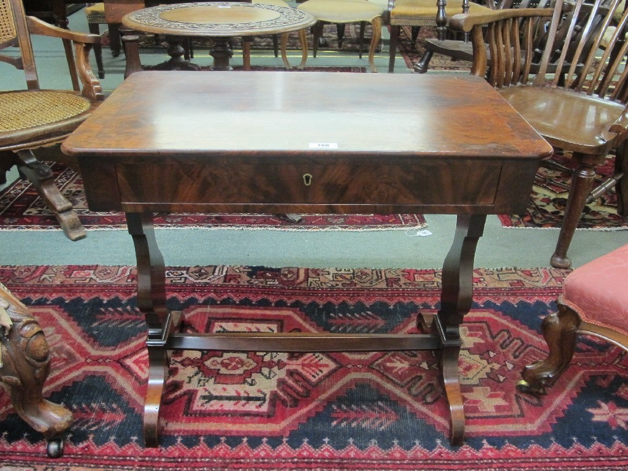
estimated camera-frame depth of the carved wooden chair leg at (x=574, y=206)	2.29 m
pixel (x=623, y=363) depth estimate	2.02 m
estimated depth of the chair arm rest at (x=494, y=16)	2.38 m
